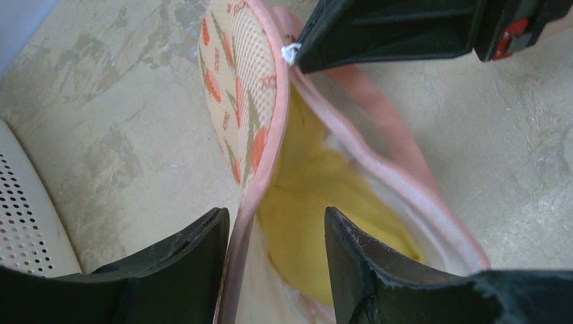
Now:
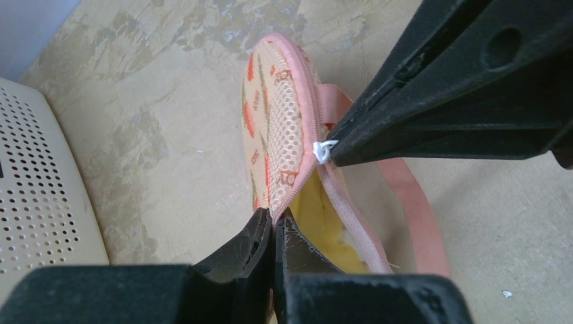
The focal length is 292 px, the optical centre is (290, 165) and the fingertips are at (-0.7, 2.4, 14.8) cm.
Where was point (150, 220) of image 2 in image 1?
[128, 239]
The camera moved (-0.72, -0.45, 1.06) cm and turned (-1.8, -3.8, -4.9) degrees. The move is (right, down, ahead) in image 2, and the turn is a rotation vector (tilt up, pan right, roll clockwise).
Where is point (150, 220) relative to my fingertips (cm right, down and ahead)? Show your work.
Match in image 1: (128, 239)
Lens distortion: small
Without the rotation = (128, 239) rotated by (1.8, 3.8, 4.9) degrees = (148, 214)
Parallax in y = 214 - 220 = -6 px, too small to triangulate
Depth ≈ 35.1 cm
Right of the camera ≈ -17.0 cm
Down from the camera ≈ 6.7 cm
Offset = (right, down, depth) - fingertips = (-17.0, 6.7, 35.1) - (-0.7, 2.4, 14.8) = (-16.3, 4.3, 20.3) cm
Between the fingers? no
